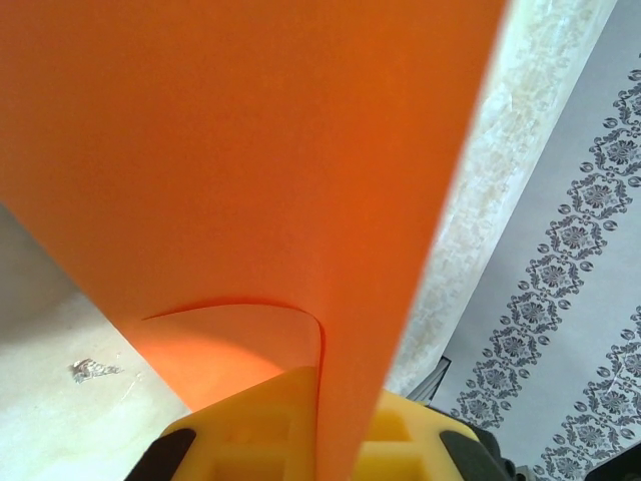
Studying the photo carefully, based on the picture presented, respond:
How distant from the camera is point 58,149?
68 mm

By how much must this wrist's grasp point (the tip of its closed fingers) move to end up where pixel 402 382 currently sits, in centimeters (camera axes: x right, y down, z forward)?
(9.0, 10.9, 31.3)

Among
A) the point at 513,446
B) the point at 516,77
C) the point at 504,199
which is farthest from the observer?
the point at 513,446

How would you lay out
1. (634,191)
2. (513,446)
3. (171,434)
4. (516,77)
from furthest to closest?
(513,446)
(634,191)
(516,77)
(171,434)

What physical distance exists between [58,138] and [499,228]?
46.4 cm

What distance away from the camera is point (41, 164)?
0.067 m

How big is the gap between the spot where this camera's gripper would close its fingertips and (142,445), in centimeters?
7.0

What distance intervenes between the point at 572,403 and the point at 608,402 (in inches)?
1.64

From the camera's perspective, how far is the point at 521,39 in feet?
0.755

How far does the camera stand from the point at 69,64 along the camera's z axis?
63 millimetres

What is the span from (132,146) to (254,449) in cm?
5.8

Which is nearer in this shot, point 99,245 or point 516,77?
point 99,245

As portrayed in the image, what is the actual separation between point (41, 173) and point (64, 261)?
0.061 feet

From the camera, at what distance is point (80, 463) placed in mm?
107

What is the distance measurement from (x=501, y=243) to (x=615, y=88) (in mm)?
237

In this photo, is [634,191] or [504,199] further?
[634,191]

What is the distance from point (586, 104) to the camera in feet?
1.665

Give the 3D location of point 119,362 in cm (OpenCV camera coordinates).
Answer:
(-5.1, 3.1, 10.2)

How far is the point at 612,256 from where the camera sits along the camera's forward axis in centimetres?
51.1

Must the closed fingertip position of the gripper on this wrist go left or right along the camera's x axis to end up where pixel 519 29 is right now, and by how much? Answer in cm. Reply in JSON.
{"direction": "right", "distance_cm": 11.5}

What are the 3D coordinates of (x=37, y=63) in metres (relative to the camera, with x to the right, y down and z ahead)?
(-0.043, -0.028, 0.061)

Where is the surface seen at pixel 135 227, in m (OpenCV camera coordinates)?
(-0.038, -0.003, 0.083)

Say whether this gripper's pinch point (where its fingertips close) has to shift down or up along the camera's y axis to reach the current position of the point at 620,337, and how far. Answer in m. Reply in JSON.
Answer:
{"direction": "down", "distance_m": 0.088}

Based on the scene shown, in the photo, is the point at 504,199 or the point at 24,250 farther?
the point at 504,199

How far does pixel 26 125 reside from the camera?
0.063 metres

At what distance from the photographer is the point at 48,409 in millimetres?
91

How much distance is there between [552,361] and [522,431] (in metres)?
0.121
